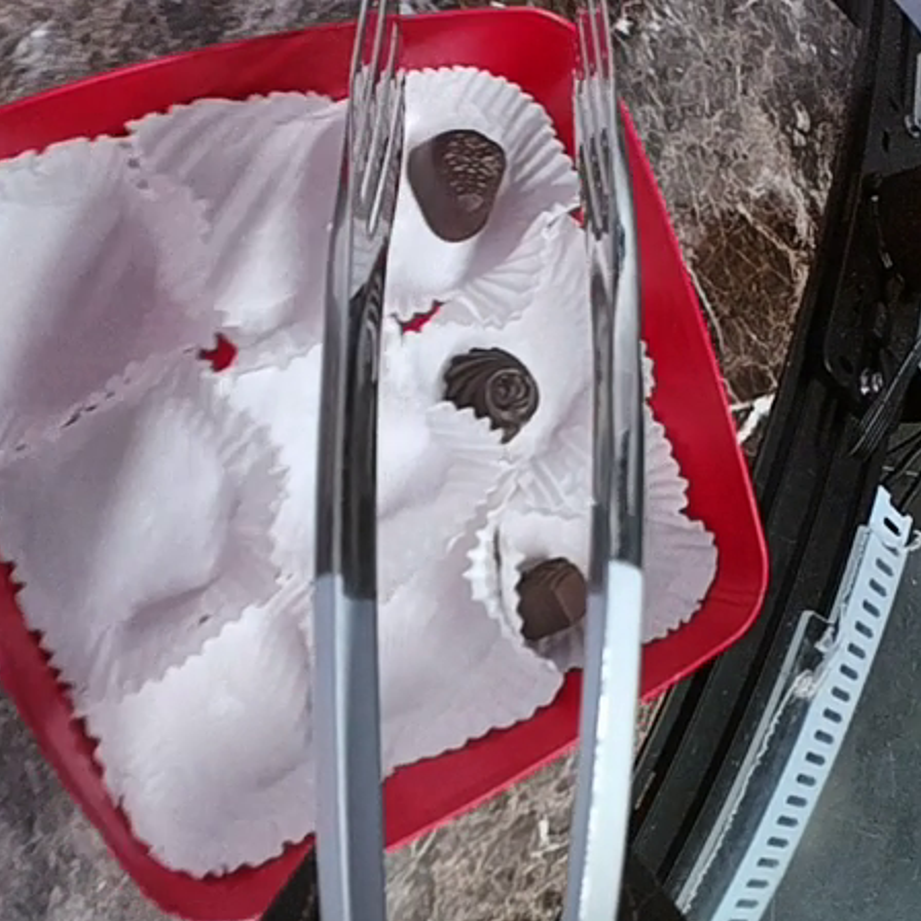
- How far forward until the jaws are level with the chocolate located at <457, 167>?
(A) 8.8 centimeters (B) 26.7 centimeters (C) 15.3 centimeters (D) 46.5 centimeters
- C
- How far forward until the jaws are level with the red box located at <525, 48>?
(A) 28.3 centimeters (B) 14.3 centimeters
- B
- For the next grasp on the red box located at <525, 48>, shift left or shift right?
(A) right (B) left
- A
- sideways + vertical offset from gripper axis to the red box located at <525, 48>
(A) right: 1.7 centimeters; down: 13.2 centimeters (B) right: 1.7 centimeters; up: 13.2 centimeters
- B
